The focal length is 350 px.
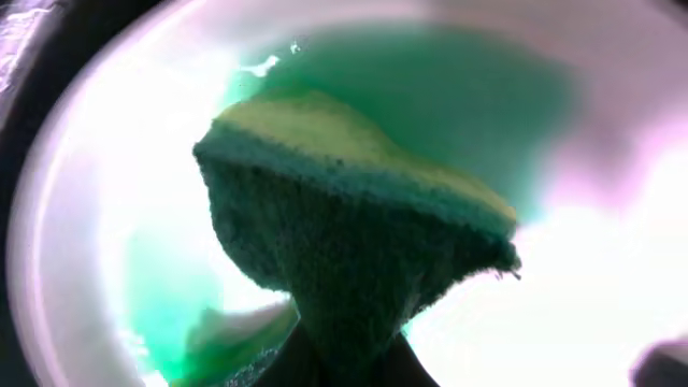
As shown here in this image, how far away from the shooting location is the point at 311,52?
8.4 cm

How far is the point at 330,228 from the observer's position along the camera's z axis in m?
0.07

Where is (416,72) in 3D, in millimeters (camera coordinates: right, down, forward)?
(17, -30, 87)

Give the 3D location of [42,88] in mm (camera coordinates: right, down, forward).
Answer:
(-74, -26, 84)

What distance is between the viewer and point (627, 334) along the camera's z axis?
0.10 metres

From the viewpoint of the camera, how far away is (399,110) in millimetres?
91

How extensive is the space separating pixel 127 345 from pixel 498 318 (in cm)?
11.8

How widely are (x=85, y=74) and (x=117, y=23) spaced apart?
0.58 inches

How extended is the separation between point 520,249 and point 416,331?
0.135 feet

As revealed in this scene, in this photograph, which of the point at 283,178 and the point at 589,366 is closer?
the point at 283,178

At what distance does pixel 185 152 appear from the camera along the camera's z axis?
0.300 feet

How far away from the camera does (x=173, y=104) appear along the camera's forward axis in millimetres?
86

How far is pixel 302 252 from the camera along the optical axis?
73 millimetres

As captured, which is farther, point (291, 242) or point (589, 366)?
point (589, 366)

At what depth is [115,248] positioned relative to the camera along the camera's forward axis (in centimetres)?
10.1

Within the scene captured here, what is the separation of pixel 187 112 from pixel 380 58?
5.0cm

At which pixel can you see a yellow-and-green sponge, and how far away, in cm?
[355,214], 6.9 cm
